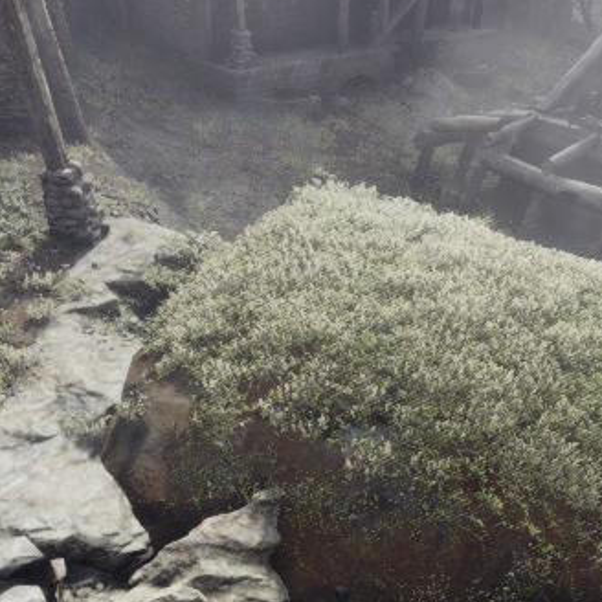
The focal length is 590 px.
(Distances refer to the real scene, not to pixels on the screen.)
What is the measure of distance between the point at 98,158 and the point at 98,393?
33.3 feet

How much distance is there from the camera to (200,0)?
2336 centimetres

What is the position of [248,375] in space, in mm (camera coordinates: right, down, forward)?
(-659, 1028, 7904)

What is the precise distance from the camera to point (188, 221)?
16.7m

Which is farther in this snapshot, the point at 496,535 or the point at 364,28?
the point at 364,28

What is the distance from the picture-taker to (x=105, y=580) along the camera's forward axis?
6496 mm

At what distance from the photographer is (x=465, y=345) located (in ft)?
25.7

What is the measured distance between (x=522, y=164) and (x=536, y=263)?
8023 millimetres

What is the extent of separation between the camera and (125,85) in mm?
22613

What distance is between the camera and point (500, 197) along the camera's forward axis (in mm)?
19840

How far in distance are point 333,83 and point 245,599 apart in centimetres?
2290

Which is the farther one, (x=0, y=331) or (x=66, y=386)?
(x=0, y=331)

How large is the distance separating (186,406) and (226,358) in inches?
34.7

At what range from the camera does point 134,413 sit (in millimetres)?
7926

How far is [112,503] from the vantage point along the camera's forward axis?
7012mm

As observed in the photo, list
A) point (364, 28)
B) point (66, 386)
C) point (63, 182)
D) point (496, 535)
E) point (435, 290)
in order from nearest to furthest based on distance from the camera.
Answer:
point (496, 535), point (66, 386), point (435, 290), point (63, 182), point (364, 28)

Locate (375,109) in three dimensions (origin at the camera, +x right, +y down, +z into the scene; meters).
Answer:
(3.21, -7.66, 25.14)

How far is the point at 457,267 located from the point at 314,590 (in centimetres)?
531

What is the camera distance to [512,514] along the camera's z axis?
6231 millimetres

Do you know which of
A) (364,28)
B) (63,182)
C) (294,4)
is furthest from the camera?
(364,28)

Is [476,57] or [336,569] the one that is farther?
[476,57]

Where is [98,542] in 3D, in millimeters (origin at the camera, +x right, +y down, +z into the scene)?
(-2226, 2714, 6579)

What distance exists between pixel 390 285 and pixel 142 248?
4.90m
